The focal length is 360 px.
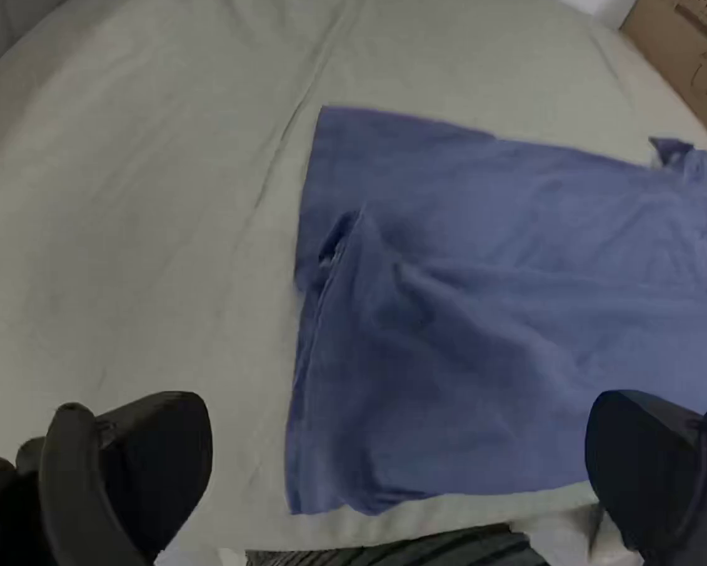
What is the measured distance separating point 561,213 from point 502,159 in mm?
75

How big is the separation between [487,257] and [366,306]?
9.7 centimetres

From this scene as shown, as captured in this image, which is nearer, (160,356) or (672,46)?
(160,356)

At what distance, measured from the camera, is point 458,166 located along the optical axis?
27.9cm

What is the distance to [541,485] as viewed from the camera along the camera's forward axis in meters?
0.17

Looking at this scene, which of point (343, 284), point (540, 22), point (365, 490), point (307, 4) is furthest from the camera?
point (540, 22)

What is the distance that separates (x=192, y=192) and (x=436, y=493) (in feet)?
0.80

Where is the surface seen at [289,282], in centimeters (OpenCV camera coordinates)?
(-3.9, 0.0, 21.6)

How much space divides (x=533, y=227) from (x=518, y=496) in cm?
20.0

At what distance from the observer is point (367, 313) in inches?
8.21

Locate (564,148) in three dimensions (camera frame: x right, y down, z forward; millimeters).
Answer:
(229, -143, 322)

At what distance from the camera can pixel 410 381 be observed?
19.4cm

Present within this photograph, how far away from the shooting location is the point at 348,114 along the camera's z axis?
291 millimetres

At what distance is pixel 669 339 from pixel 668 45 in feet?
3.43

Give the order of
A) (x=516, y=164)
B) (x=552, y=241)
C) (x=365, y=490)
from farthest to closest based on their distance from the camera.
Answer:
(x=516, y=164) → (x=552, y=241) → (x=365, y=490)

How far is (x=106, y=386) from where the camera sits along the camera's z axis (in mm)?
171

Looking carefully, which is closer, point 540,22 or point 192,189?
point 192,189

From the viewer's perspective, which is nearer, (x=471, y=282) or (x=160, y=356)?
(x=160, y=356)

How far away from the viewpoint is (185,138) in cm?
25.5

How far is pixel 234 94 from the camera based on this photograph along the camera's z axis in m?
0.28

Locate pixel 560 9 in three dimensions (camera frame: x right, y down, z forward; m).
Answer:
(0.556, -0.743, 0.659)

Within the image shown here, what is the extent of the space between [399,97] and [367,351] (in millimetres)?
251

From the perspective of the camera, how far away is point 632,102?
446 mm
